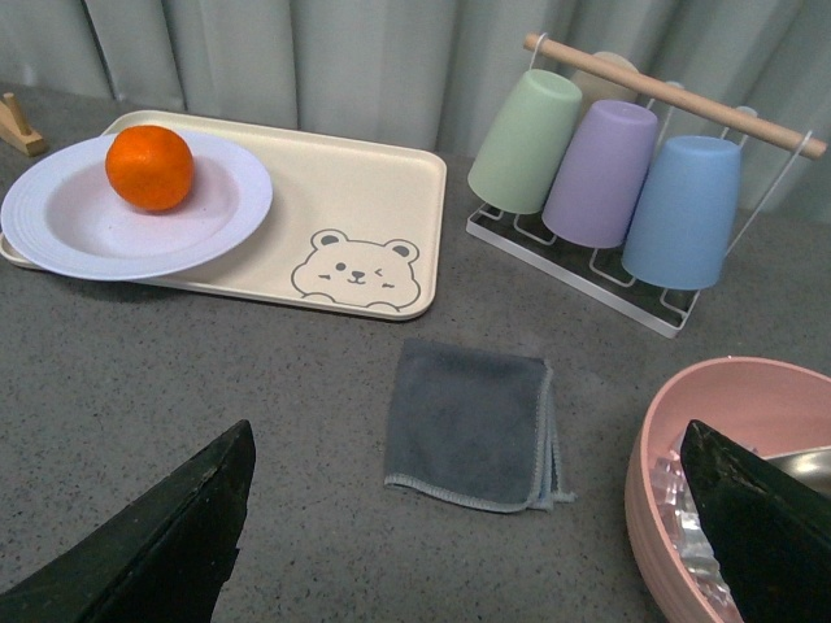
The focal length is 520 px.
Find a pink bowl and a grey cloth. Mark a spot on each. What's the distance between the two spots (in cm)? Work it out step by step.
Pink bowl: at (769, 405), depth ≈ 34.5 cm
Grey cloth: at (471, 435), depth ≈ 37.1 cm
Difference in the image plane ≈ 20.0 cm
Depth difference = 37.1 - 34.5 = 2.6 cm
Total distance = √(difference in the image plane² + depth difference²) = √(20.0² + 2.6²) = 20.2 cm
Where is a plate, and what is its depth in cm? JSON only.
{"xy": [65, 219], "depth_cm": 46.2}
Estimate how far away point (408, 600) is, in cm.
30.0
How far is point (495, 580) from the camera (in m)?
0.312
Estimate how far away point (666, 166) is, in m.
0.406
